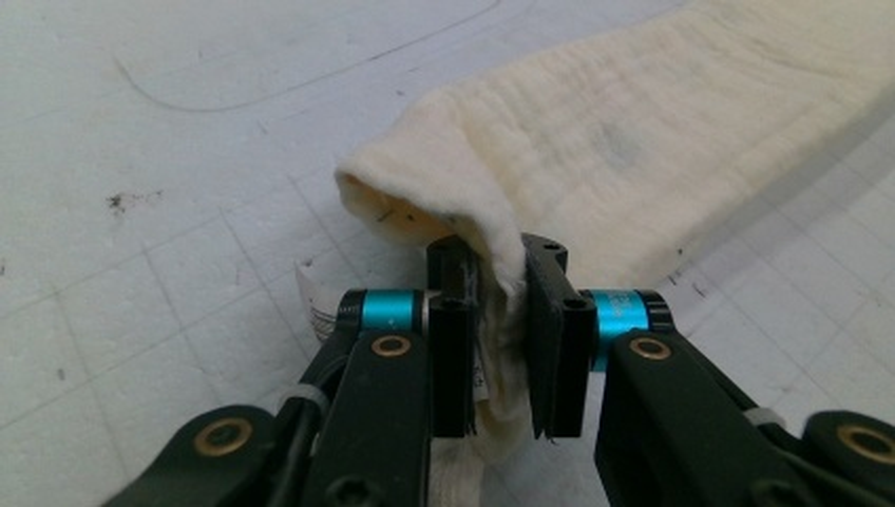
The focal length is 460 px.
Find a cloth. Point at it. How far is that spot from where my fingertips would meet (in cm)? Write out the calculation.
Where the fingertips would meet: at (486, 284), depth ≈ 11.4 cm
Cloth: at (600, 146), depth ≈ 12.6 cm
Ahead = object depth − fingertip depth = 12.6 − 11.4 = 1.2 cm
Right of the fingertips ≈ 3.2 cm
Down from the fingertips ≈ -3.7 cm
Total distance = √(ahead² + right² + down²) = √(1.2² + 3.2² + (-3.7)²) = 5.0 cm
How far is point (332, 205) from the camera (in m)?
0.125
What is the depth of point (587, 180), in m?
0.122
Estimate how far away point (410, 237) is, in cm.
9.8
